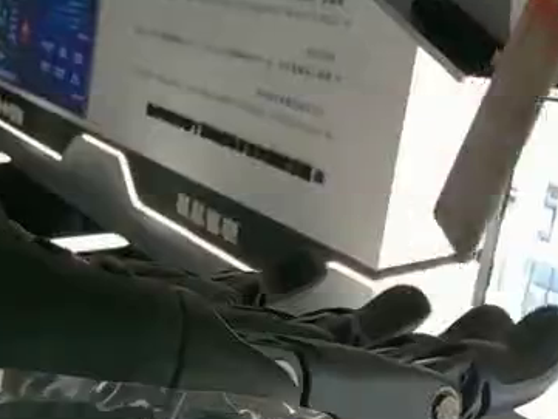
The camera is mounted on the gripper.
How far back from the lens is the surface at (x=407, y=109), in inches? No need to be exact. Around 120 in.
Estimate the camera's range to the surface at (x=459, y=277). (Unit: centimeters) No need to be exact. That's 375 cm.
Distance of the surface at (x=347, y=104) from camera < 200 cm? No
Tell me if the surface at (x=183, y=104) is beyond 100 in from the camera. Yes
